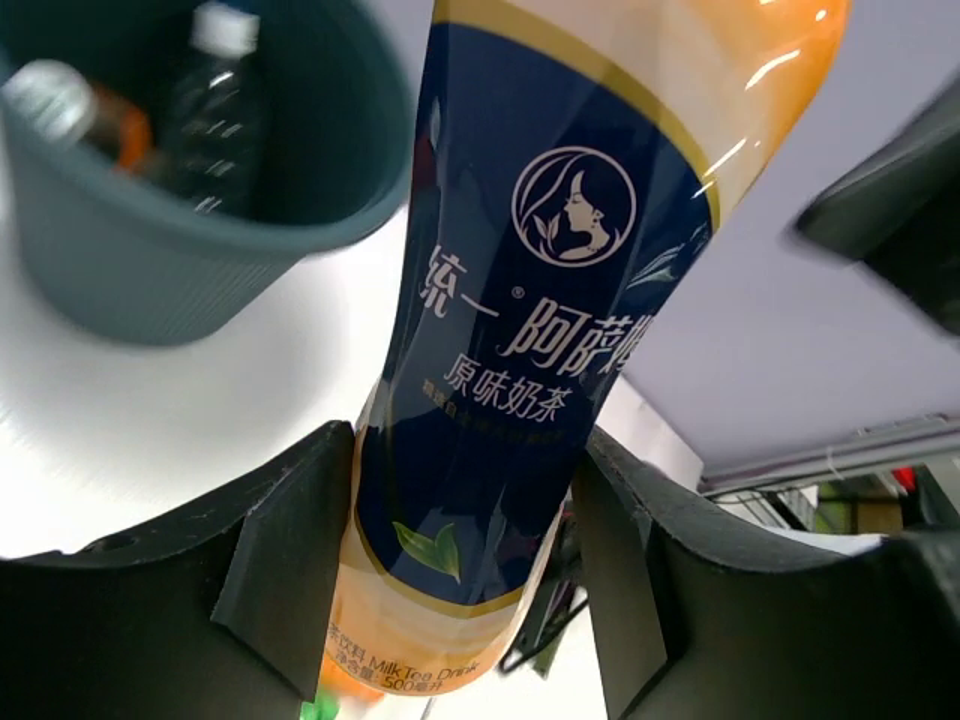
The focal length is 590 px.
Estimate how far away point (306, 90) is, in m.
0.402
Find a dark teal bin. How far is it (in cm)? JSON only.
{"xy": [144, 270], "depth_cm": 31.0}
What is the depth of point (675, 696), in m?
0.073
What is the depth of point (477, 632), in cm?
13.9
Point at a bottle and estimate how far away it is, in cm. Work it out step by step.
Pixel: (215, 126)
Opposite edges: (172, 101), (265, 116)
Apparent size = √((265 - 172)² + (116 - 101)²) = 94 px
True size ≈ 6.3 cm
Depth = focal length × true size / apparent size = 590 × 6.3 / 94 = 39.5 cm
